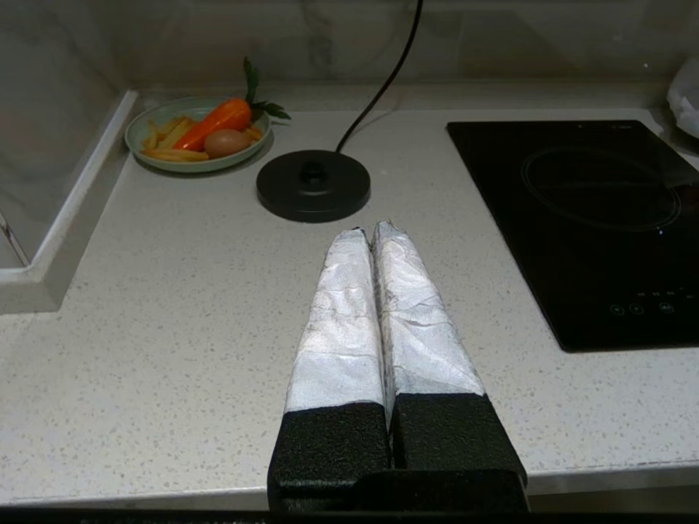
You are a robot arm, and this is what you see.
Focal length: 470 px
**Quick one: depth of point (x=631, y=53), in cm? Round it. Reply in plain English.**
About 76 cm.

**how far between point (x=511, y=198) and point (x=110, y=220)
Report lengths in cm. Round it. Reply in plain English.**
Estimated: 47 cm.

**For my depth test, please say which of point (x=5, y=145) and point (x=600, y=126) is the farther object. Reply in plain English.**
Point (x=600, y=126) lies farther out.

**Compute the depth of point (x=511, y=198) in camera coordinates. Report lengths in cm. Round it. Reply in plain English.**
Around 58 cm.

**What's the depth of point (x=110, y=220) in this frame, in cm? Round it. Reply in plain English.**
The depth is 52 cm.

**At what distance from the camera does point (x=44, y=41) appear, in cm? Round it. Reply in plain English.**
It's 45 cm away.

